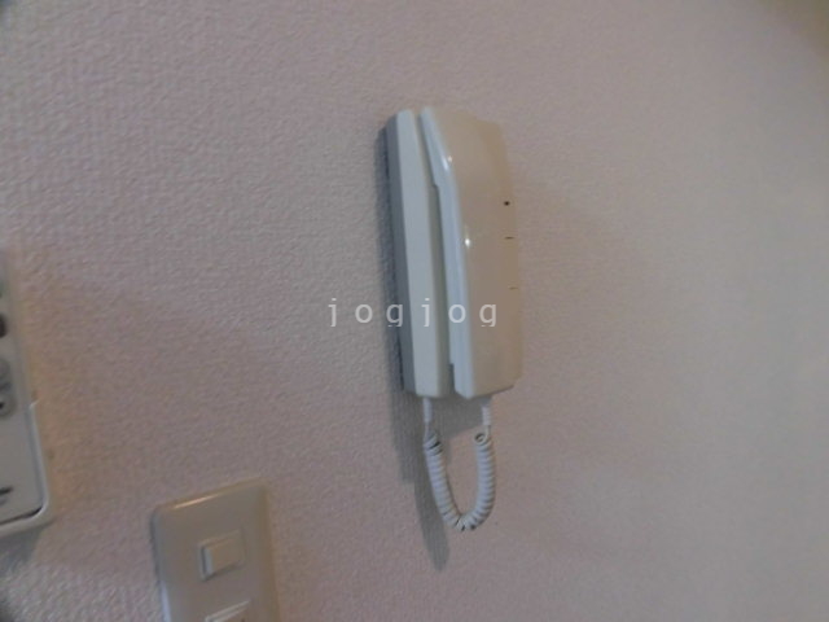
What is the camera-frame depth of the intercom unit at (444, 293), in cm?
43.6
